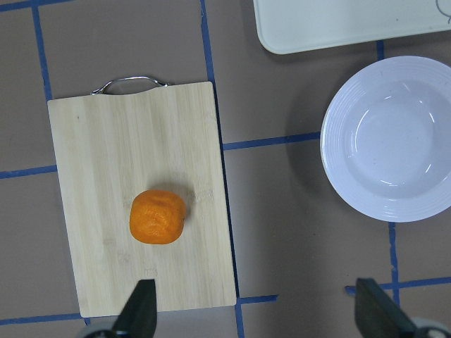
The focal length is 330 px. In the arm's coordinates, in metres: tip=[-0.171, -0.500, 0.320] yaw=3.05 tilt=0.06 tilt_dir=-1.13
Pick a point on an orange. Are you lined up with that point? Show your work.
Orange: pixel (158, 216)
Going straight down, the gripper lands at: (244, 195)
Gap right in the image: about -0.110 m
Gap up in the image: about -0.013 m
Image right, in the arm's axes = (cos(yaw), sin(yaw)) = (cos(3.05), sin(3.05)) = (-0.996, 0.091)
Image up, in the arm's axes = (-sin(yaw), cos(yaw)) = (-0.091, -0.996)
Move = gap right * image right + gap up * image up = -0.110 * (-0.996, 0.091) + (-0.013) * (-0.091, -0.996) = (0.111, 0.003) m
Goal = tip + move = (-0.171, -0.500) + (0.111, 0.003) = (-0.060, -0.497) m
Length of the move = sqrt(0.111^2 + 0.003^2) = 0.111 m
Lined up (within 0.02 m)? 0.111 >= 0.02, so no
